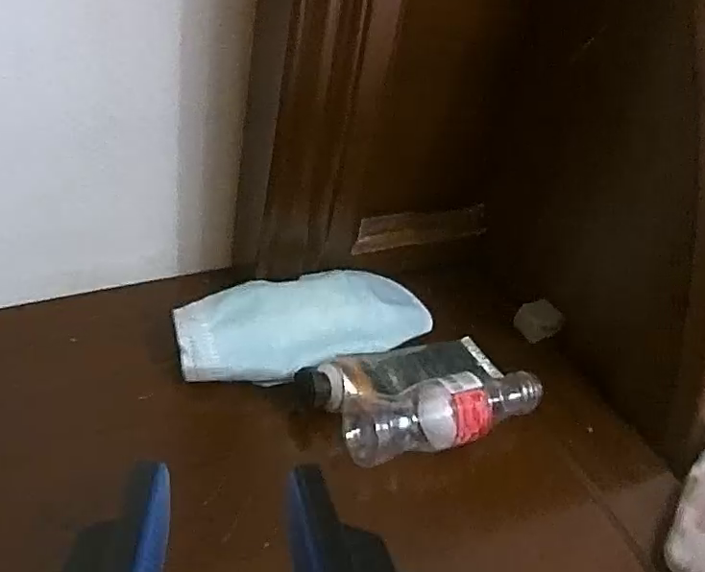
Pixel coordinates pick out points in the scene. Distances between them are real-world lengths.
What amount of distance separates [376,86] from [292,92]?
46 millimetres

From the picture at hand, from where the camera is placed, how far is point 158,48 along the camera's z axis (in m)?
0.239

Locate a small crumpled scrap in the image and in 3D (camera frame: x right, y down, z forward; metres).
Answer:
[537,321], at (0.108, 0.019, 0.330)

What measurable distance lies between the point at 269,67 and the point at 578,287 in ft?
0.683

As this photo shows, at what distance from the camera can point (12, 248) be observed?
25.2 cm

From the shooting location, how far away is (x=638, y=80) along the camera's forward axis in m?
0.271

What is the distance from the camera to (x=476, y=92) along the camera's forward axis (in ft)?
1.055

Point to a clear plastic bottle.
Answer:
(439, 417)

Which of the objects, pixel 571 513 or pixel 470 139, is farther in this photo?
pixel 470 139

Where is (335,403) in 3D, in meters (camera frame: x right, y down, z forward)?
(-0.006, 0.049, 0.245)

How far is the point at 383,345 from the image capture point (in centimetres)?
28.0

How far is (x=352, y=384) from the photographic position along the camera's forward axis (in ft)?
0.816

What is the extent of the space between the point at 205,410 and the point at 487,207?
0.229 metres

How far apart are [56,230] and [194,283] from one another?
0.269 ft

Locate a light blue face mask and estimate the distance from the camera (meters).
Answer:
(295,325), 0.265 meters

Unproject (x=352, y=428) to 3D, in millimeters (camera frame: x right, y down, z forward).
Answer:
(1, 58, 237)

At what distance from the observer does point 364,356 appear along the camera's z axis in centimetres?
26.9

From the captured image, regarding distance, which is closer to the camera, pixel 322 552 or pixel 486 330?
pixel 322 552

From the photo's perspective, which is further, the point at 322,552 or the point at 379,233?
the point at 379,233

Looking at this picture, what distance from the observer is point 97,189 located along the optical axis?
0.858ft
